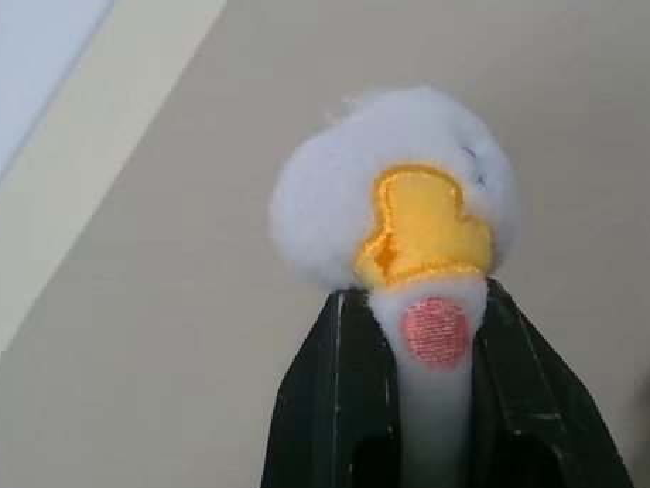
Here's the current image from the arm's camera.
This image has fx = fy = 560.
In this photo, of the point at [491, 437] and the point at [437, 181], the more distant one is the point at [437, 181].
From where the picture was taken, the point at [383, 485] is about 6.3 centimetres away.
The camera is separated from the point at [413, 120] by 9.2 centimetres.
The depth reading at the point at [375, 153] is 8.8 centimetres.
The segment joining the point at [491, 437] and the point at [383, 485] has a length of 1.3 centimetres.
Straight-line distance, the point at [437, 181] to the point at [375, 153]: 1.1 centimetres.
